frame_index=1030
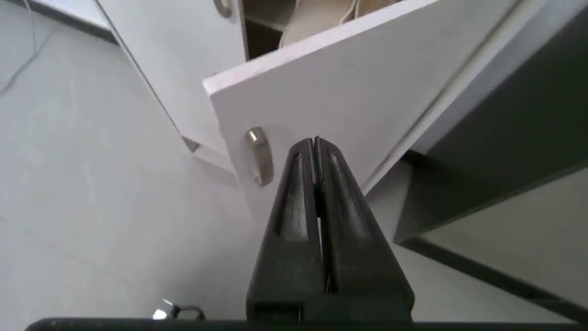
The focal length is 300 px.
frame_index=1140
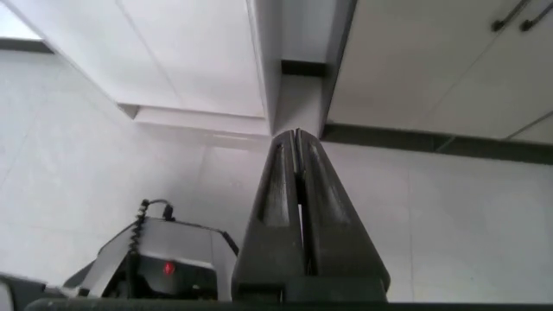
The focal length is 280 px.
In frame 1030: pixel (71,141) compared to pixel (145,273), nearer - pixel (145,273)
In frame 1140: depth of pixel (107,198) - 933 mm
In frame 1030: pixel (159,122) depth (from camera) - 1058 mm
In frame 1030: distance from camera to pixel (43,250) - 897 mm
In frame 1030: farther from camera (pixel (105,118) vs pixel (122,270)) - pixel (105,118)
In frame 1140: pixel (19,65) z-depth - 1059 mm
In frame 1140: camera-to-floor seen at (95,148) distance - 968 mm
